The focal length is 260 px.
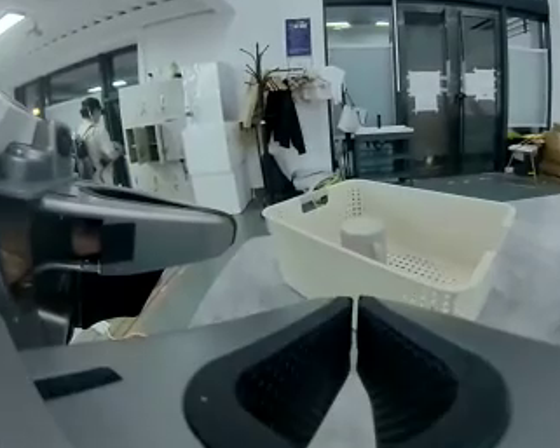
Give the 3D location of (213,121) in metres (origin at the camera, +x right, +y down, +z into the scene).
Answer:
(-0.739, -1.053, 2.732)

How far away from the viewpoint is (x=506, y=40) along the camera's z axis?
6.862ft

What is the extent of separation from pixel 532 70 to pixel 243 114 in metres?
4.10

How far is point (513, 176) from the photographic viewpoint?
2.61 m

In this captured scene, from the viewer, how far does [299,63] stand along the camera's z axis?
2.67 metres

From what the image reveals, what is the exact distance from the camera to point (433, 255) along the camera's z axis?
17.92 inches

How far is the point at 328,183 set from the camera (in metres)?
2.92

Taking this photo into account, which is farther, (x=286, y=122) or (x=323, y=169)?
(x=323, y=169)

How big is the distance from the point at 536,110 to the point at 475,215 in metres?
4.22

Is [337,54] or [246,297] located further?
[337,54]

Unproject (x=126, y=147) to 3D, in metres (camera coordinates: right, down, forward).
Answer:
(-1.869, -0.826, 3.052)

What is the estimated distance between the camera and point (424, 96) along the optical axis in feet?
9.01

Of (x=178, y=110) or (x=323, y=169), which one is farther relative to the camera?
(x=323, y=169)

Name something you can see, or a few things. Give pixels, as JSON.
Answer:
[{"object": "basket", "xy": [388, 265]}]

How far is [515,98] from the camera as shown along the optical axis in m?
2.43

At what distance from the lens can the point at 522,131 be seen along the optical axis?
2592 millimetres

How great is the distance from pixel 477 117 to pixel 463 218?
138.73 inches

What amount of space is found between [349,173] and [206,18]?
2.66 meters
